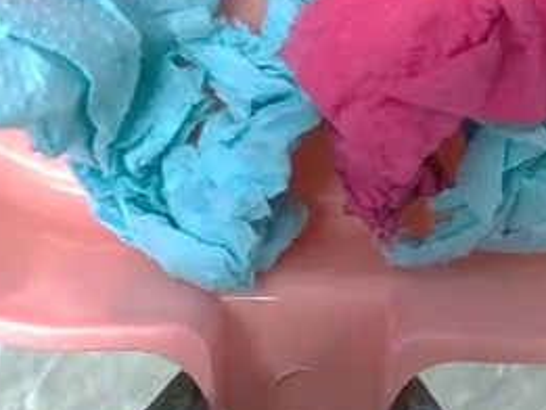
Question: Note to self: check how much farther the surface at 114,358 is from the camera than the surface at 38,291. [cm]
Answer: 35.2 cm

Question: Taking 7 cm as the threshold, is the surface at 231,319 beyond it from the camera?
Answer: yes

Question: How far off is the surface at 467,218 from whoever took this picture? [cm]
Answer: 12.0 cm

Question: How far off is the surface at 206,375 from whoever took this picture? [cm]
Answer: 12.3 cm

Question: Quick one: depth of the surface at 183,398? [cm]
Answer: 12.4 cm

